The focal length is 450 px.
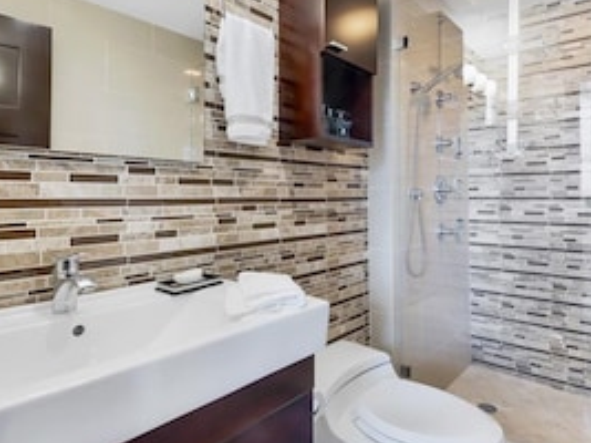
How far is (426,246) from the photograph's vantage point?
7.46 ft

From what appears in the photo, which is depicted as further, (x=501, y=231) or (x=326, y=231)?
(x=501, y=231)

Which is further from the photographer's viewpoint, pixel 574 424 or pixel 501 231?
pixel 501 231

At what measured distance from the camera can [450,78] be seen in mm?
2349

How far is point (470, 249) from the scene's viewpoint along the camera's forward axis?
2.65 m

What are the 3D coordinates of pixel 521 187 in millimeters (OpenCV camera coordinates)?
(1272, -203, 2424)

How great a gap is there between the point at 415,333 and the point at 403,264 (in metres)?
0.35

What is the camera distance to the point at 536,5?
2.21 m

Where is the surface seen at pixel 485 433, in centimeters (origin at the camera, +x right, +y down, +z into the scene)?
(55, 59, 128)

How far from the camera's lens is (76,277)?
102 cm

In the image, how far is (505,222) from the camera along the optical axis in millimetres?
2514

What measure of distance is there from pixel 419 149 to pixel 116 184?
149cm

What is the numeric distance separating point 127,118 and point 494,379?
2.29 metres

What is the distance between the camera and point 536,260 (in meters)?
2.42

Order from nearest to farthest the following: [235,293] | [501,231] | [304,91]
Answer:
[235,293] → [304,91] → [501,231]

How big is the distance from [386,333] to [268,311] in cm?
122

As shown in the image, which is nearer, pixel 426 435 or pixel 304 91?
pixel 426 435

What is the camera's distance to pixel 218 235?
144 centimetres

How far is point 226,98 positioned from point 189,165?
234 mm

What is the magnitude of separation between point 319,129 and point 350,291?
767 mm

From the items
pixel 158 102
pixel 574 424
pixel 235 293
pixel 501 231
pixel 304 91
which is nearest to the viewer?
pixel 235 293

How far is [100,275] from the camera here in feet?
3.83

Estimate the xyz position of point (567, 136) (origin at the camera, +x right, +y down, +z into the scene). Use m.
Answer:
(1.43, -0.45, 2.23)
